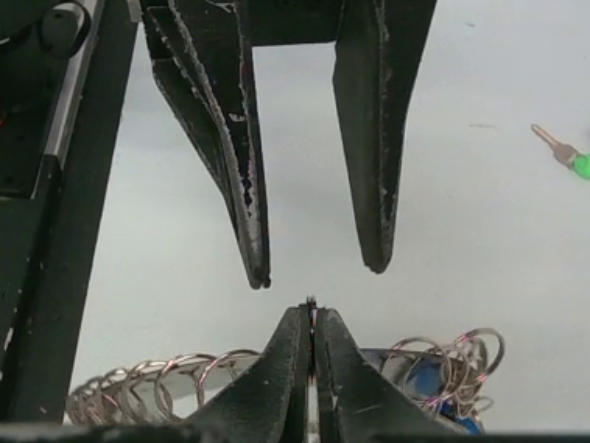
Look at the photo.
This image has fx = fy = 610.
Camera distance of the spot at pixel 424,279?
About 17.7 inches from the camera.
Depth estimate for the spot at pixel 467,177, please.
Its depth is about 20.0 inches.
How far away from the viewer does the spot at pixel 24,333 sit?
Somewhere near 15.8 inches.
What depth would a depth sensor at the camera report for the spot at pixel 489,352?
Somewhere near 16.6 inches.
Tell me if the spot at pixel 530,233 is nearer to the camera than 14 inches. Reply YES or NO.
NO
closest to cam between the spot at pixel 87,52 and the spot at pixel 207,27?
The spot at pixel 207,27, it seems.
